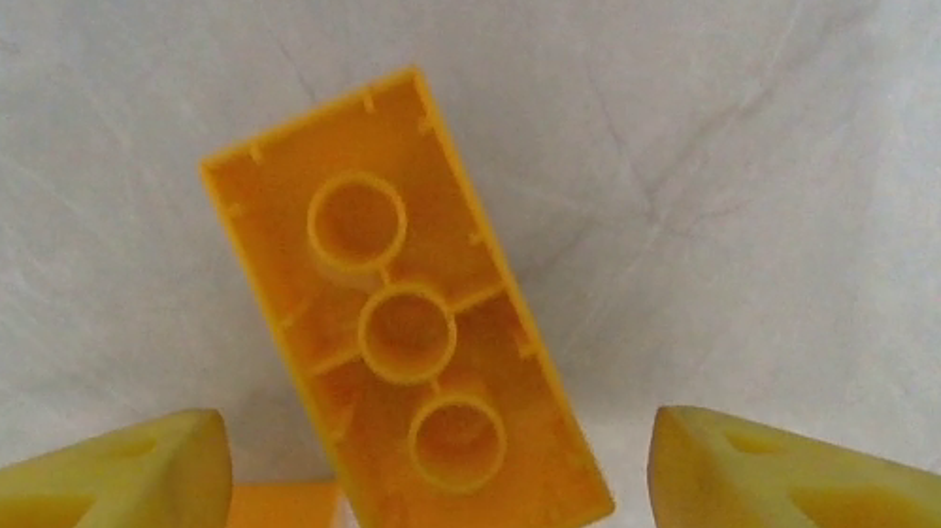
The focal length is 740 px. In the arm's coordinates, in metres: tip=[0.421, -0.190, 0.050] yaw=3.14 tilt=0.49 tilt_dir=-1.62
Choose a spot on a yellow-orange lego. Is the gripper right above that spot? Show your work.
Yellow-orange lego: pixel (391, 298)
Spot straight below the gripper: (438, 448)
Error right in the image: about -0.006 m
Error up in the image: about 0.019 m
Image right, in the arm's axes = (cos(yaw), sin(yaw)) = (cos(3.14), sin(3.14)) = (-1.000, 0.002)
Image up, in the arm's axes = (-sin(yaw), cos(yaw)) = (-0.002, -1.000)
Move = error right * image right + error up * image up = -0.006 * (-1.000, 0.002) + 0.019 * (-0.002, -1.000) = (0.006, -0.019) m
New position = tip + move = (0.421, -0.190) + (0.006, -0.019) = (0.427, -0.209) m
Length of the move = sqrt(0.006^2 + (-0.019)^2) = 0.01992 m
Lined up (within 0.02 m)? 0.01992 < 0.02, so yes
